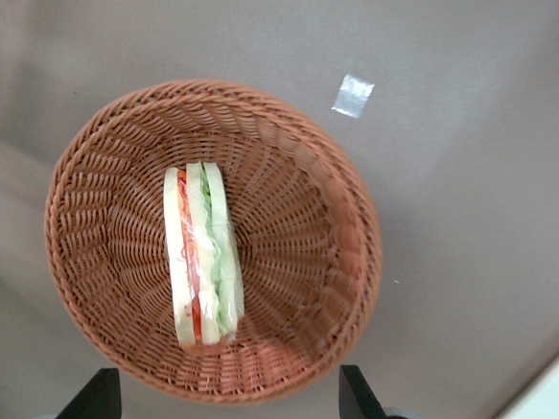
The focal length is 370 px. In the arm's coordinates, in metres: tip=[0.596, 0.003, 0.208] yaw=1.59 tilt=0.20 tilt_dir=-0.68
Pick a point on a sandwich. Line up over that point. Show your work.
Sandwich: at (201, 253)
Spot straight below the gripper: (267, 226)
Gap right in the image ≈ -0.043 m
Gap up in the image ≈ 0.000 m
Image right, in the arm's axes = (cos(yaw), sin(yaw)) = (cos(1.59), sin(1.59)) = (-0.019, 1.000)
Image up, in the arm's axes = (-sin(yaw), cos(yaw)) = (-1.000, -0.019)
Move = gap right × image right + gap up × image up = -0.043 × (-0.019, 1.000) + 0.000 × (-1.000, -0.019) = (0.001, -0.043) m
Target = tip + move = (0.596, 0.003) + (0.001, -0.043) = (0.597, -0.040) m
Length of the move = √(0.001² + (-0.043)²) = 0.043 m
Lined up before moving (within 0.02 m)? 0.043 ≥ 0.02, so no
